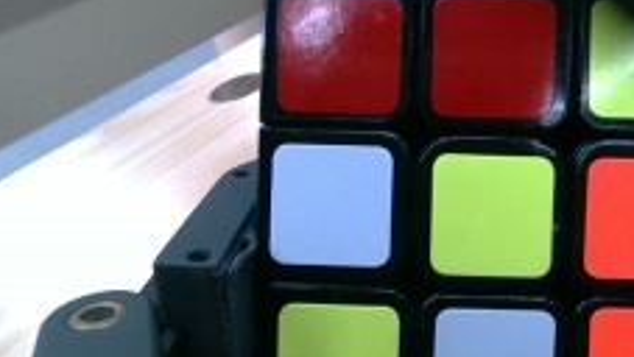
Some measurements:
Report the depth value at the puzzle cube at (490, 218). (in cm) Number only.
7.8
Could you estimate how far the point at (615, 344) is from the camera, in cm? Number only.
7.5
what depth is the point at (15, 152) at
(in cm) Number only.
158.9
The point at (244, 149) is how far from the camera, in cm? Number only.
40.9
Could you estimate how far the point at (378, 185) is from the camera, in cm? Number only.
8.1
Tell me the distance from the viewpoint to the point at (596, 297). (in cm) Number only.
7.6
